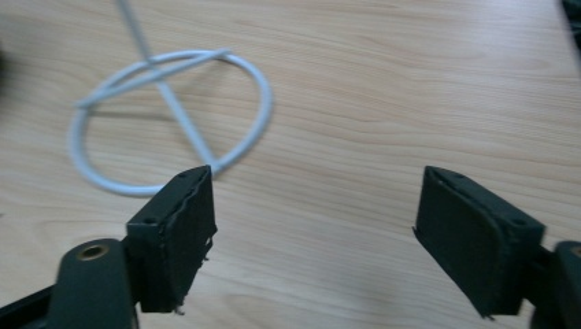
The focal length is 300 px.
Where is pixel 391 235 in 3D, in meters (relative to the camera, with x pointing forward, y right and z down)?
(0.148, 0.050, 0.035)

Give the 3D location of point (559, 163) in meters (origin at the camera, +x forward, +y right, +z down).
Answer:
(0.167, 0.153, 0.000)

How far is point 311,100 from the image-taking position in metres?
0.208

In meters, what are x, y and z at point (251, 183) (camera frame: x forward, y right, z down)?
(0.171, -0.022, 0.011)

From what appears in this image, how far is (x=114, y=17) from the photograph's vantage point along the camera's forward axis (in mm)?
297

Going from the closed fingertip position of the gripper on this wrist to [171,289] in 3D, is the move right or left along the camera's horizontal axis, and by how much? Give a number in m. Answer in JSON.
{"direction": "left", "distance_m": 0.035}

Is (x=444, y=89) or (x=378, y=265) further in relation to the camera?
(x=444, y=89)

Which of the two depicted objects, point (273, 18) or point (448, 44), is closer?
point (448, 44)

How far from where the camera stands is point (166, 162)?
0.184m

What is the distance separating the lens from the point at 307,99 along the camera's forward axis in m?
0.210

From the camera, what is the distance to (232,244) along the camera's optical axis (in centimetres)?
15.0

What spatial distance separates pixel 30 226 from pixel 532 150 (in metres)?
0.288

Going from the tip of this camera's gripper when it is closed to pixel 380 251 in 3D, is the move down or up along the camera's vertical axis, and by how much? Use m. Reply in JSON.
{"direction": "down", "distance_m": 0.036}

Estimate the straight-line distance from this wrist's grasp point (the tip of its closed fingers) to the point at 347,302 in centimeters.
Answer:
6.0

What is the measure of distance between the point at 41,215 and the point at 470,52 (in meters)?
0.310

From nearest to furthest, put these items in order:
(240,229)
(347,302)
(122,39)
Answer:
(347,302)
(240,229)
(122,39)

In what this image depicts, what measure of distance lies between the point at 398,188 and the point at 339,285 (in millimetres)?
63

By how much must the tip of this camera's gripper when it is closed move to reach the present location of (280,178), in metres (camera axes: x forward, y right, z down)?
(0.059, -0.014, 0.002)

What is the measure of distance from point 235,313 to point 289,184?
71mm

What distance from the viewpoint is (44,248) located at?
15.4 centimetres

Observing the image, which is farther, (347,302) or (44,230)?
(44,230)

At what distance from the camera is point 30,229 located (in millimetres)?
161

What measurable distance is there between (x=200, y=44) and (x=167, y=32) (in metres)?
0.042

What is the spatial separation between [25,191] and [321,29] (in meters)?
0.244

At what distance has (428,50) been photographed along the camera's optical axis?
0.236 m

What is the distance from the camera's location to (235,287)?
0.452 ft

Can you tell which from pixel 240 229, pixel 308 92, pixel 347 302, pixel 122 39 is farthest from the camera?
pixel 122 39
